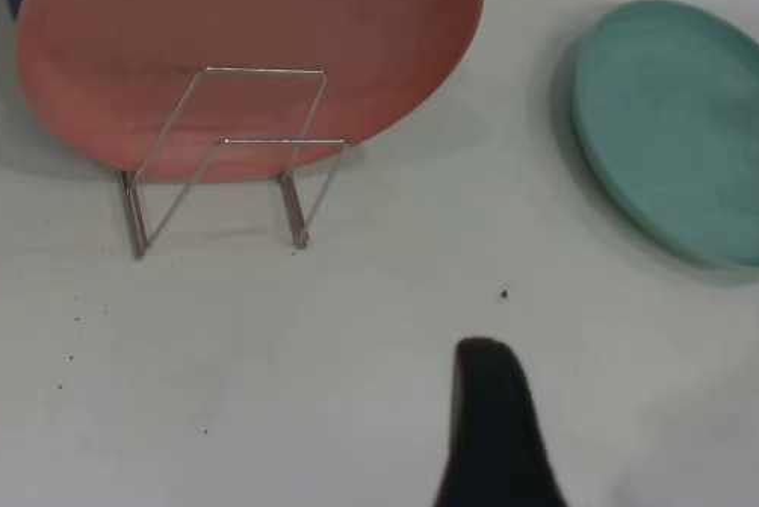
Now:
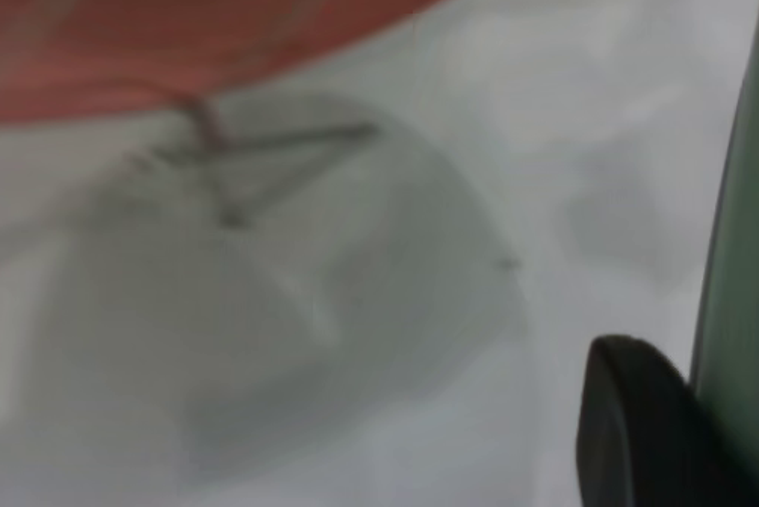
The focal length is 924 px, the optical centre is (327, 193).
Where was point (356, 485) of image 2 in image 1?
[333, 471]
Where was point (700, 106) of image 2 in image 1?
[564, 286]
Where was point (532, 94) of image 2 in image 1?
[449, 272]
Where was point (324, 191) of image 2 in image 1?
[320, 312]
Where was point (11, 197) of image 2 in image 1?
[159, 301]
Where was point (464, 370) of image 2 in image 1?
[403, 418]
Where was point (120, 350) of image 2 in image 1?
[206, 379]
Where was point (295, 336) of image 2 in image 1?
[301, 385]
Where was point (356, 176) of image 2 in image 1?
[339, 306]
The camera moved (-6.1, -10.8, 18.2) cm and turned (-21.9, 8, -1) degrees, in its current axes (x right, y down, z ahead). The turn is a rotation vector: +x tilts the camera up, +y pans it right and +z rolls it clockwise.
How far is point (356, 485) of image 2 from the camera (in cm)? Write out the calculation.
In image 1: (333, 471)
Lens distortion: small
Without the rotation = (333, 471) rotated by (21.9, -8, 1) degrees = (202, 109)
Shift in y = 109 - 485 = -376 px
Pixels from centre = 109 - 193 = -84 px
Depth = (focal length * move down - pixels from centre * move ahead) / shift = (924 * (-10.8) - (-84) * 18.2) / (-376) = (-9979.2 - (-1528.8)) / (-376) = -8450.4 / (-376) = 22.5 cm
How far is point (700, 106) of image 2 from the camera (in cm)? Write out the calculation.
In image 1: (564, 286)
Lens distortion: small
Without the rotation = (564, 286) rotated by (21.9, -8, 1) degrees = (436, -70)
Shift in x = 436 - 700 = -264 px
Pixels from centre = 436 - 327 = 109 px
Depth = (focal length * move right - pixels from centre * move ahead) / shift = (924 * (-6.1) - 109 * 18.2) / (-264) = (-5636.4 - 1983.8) / (-264) = -7620.2 / (-264) = 28.9 cm
